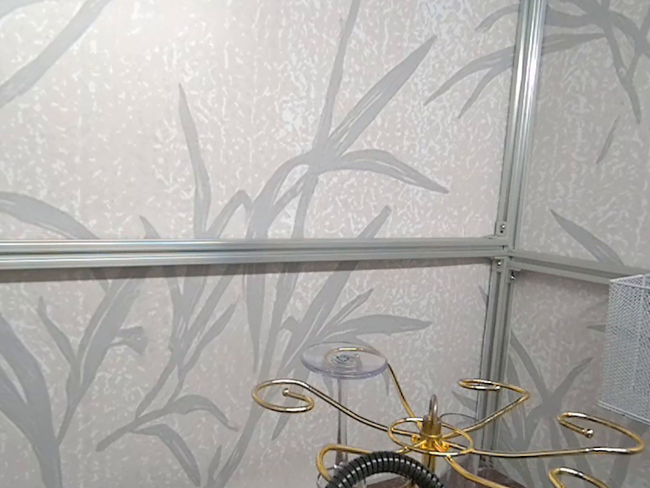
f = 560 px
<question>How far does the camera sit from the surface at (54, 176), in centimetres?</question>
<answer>The z-distance from the camera to the surface at (54, 176) is 67.1 cm.</answer>
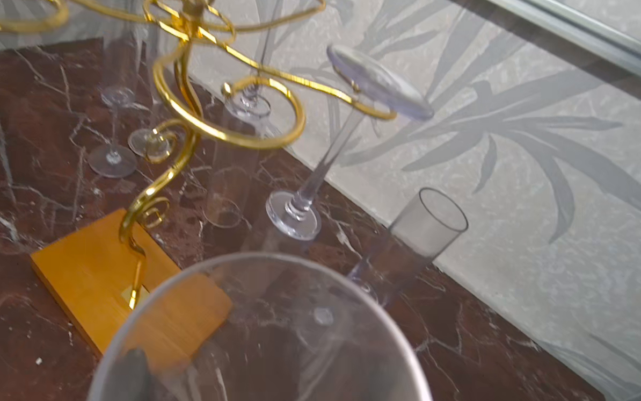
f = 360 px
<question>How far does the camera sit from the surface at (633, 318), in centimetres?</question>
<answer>The z-distance from the camera to the surface at (633, 318) is 65.7 cm.</answer>
